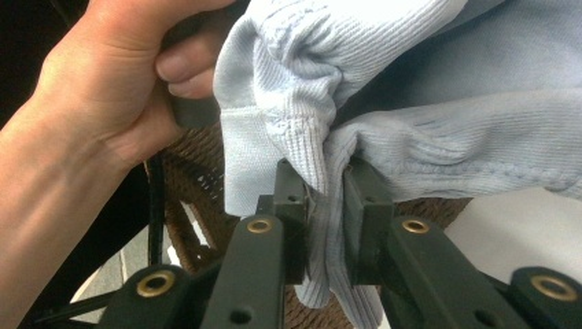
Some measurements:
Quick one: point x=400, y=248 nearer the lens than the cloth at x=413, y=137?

Yes

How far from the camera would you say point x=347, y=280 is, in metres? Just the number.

0.09

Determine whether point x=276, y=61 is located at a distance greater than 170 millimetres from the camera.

No

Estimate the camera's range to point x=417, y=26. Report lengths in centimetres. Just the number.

8

